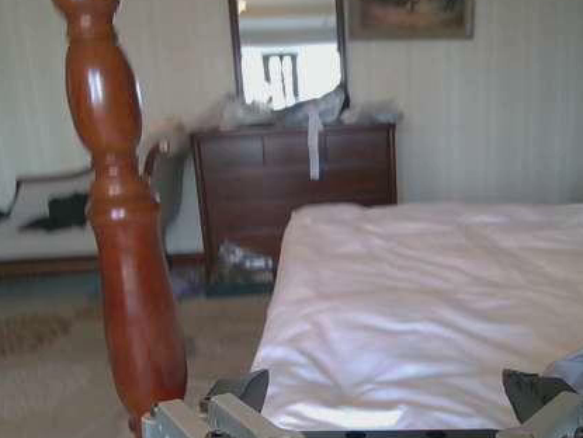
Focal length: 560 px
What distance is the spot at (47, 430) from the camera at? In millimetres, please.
About 1826 millimetres
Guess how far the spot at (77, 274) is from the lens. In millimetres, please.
About 3719 millimetres
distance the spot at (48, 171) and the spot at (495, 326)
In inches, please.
About 143.1 inches
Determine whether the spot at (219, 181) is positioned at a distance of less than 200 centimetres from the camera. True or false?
False
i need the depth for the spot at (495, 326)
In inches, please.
About 29.2 inches
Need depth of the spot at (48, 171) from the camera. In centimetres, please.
About 383.2 centimetres
